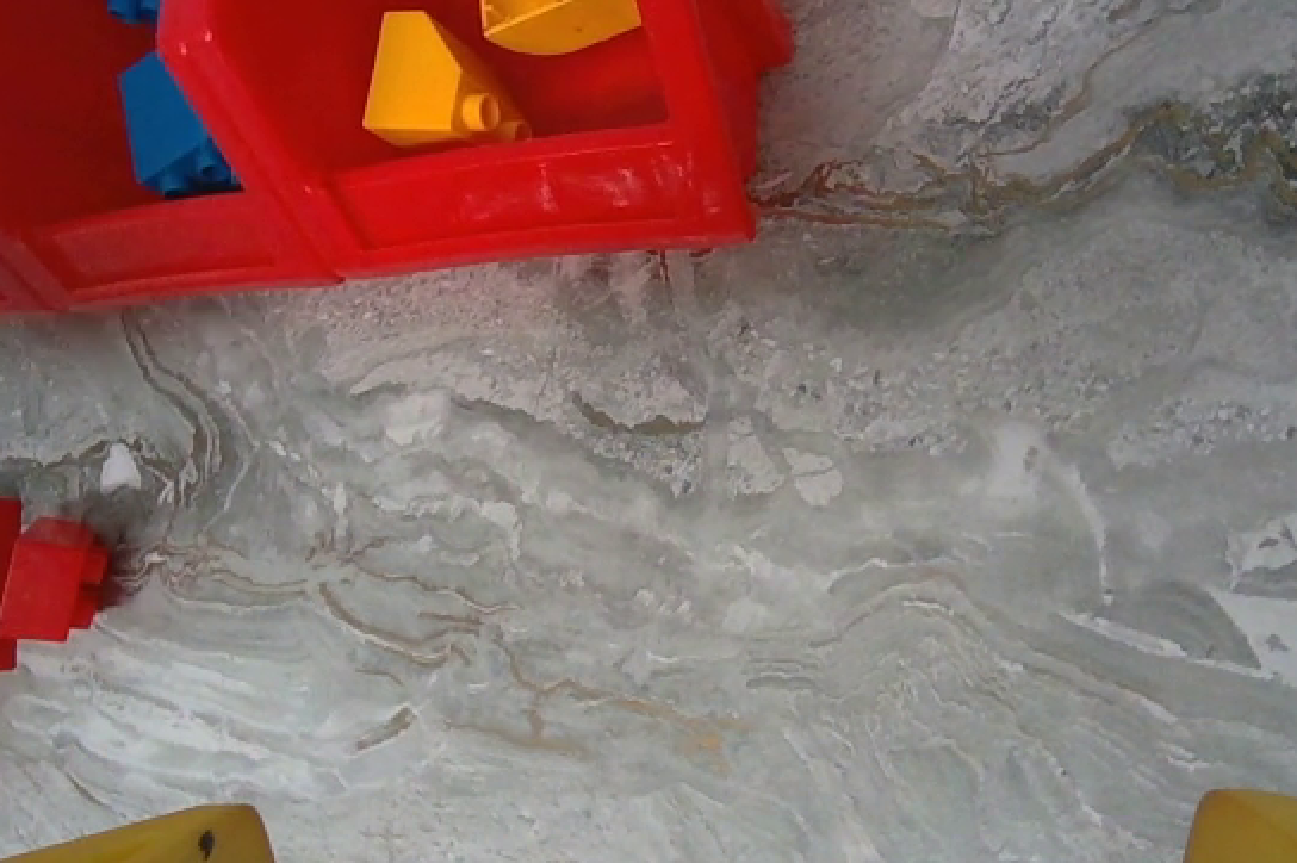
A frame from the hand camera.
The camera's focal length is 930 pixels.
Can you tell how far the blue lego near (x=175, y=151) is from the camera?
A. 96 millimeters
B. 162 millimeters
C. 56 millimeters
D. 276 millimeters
D.
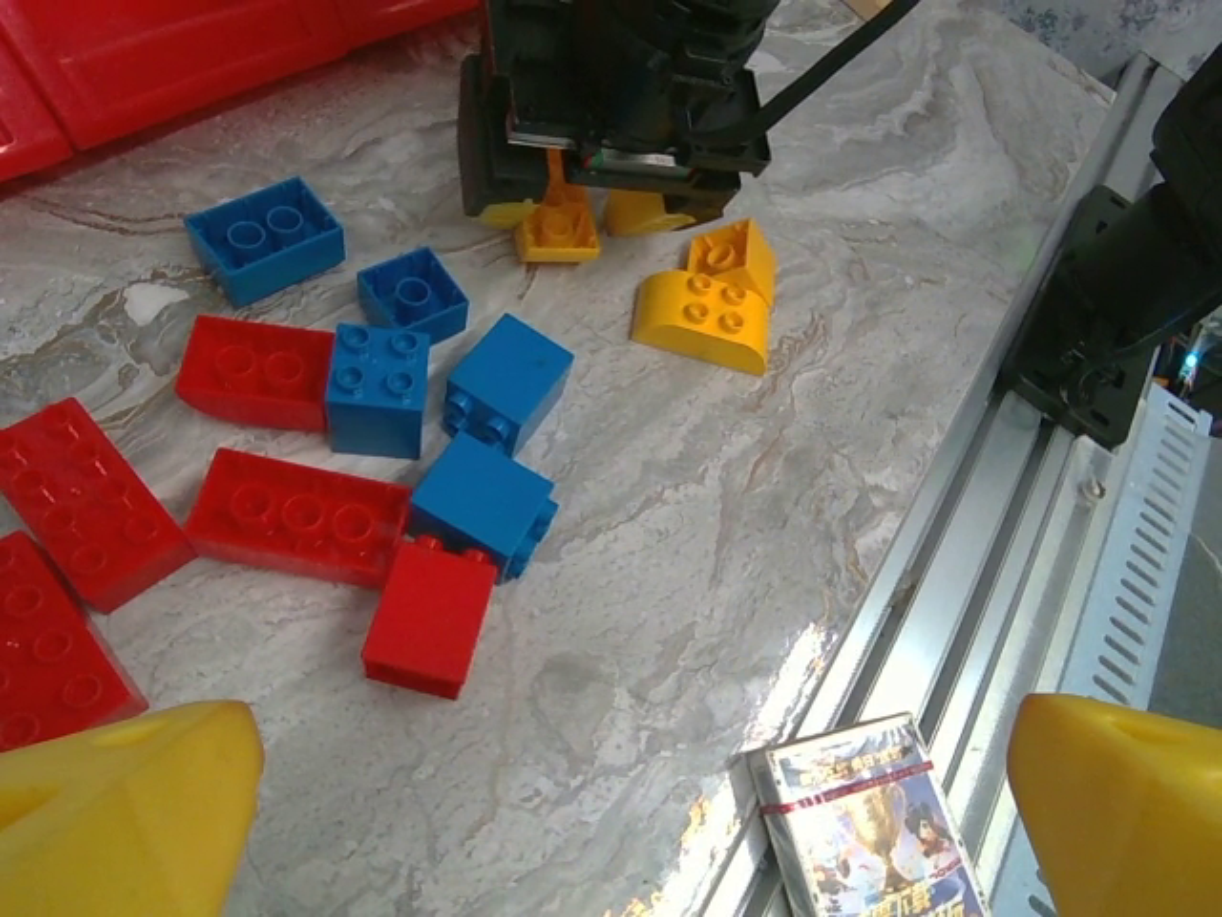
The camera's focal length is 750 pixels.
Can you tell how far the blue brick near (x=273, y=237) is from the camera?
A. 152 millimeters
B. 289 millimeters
B.
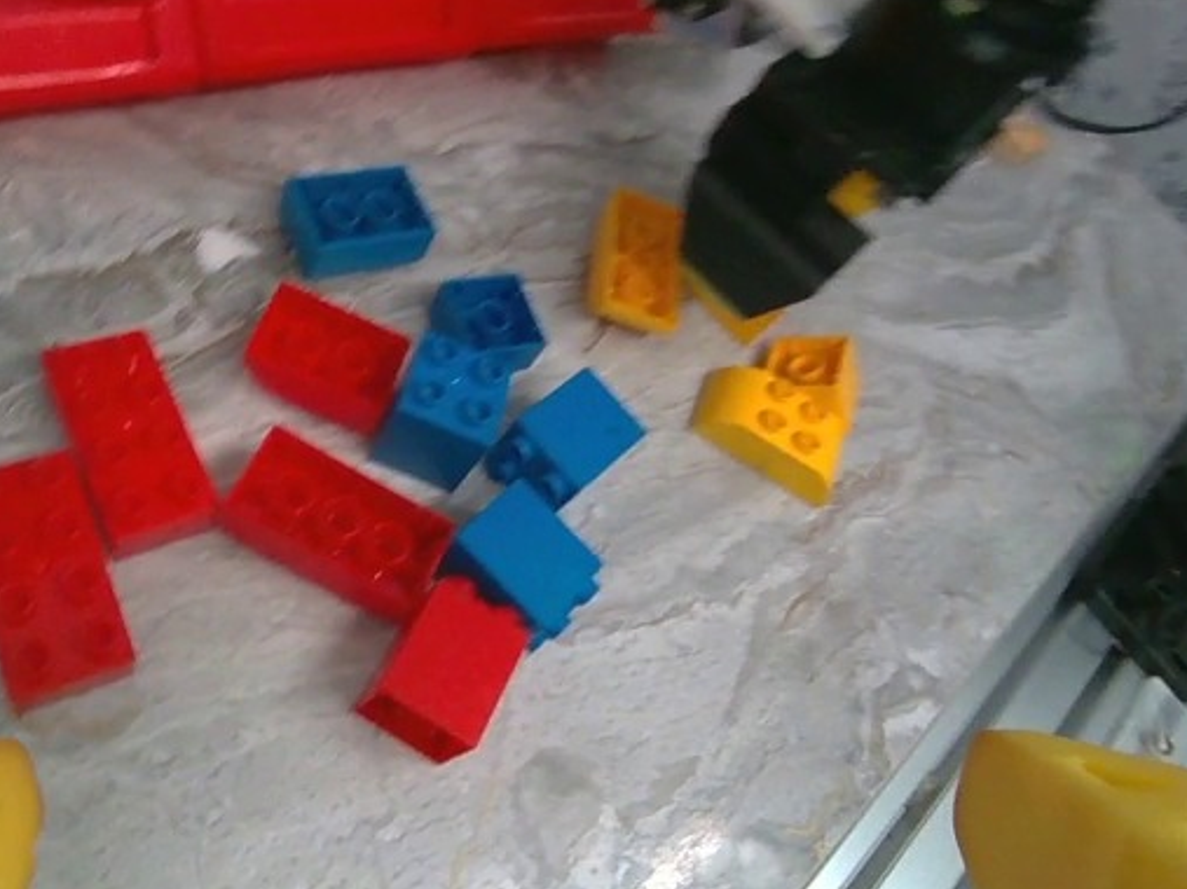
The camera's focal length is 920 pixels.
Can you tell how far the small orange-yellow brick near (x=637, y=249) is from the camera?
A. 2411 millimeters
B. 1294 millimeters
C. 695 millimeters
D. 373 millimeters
D.
